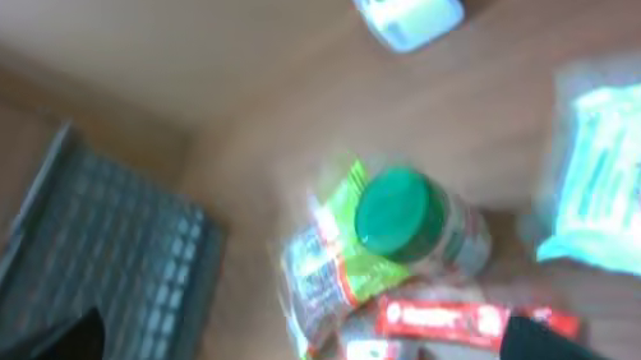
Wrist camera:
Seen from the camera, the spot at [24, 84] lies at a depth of 899 mm.
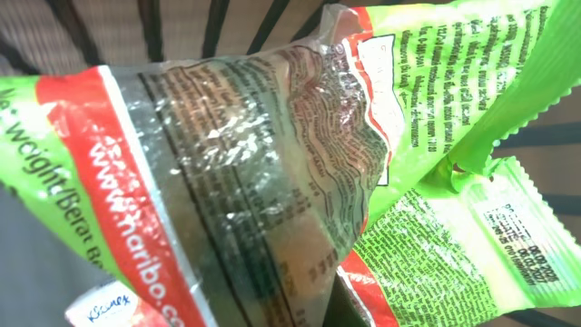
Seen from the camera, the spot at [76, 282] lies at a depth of 204 mm.
